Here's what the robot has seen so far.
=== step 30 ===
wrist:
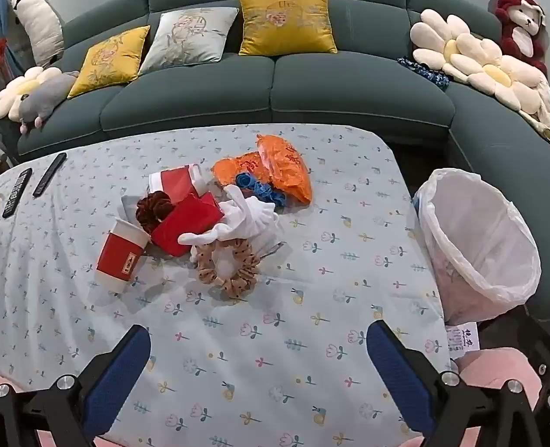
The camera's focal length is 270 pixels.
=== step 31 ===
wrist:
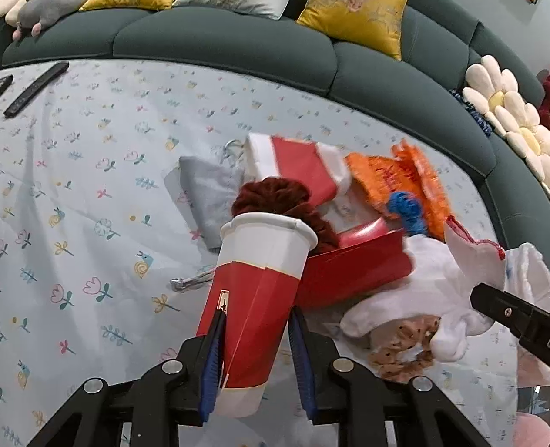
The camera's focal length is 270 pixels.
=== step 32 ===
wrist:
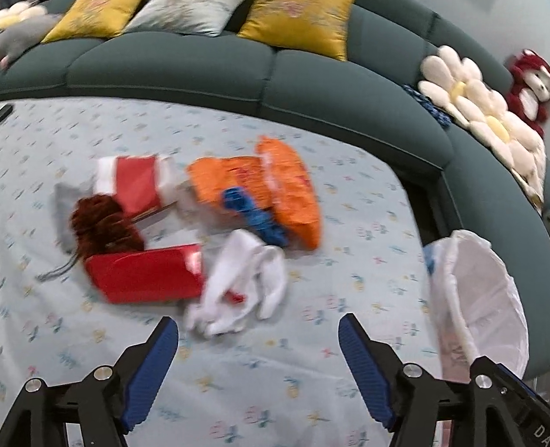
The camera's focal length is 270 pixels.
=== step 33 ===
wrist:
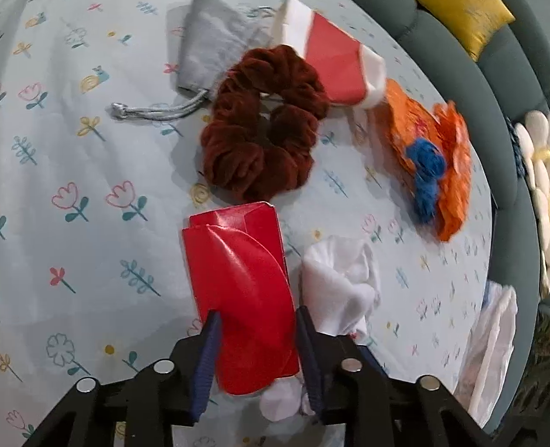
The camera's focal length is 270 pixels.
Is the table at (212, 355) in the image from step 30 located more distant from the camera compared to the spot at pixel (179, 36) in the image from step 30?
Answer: no
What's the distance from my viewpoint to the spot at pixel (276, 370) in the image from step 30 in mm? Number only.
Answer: 252
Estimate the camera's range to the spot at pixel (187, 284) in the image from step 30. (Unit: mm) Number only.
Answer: 320
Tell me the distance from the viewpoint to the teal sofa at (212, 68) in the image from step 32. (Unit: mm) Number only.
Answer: 699
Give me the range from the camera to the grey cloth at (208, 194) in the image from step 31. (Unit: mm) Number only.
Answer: 215
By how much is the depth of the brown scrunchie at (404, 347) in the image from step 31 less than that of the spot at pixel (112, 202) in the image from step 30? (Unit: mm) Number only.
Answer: 263
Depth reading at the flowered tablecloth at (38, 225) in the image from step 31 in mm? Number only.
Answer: 169
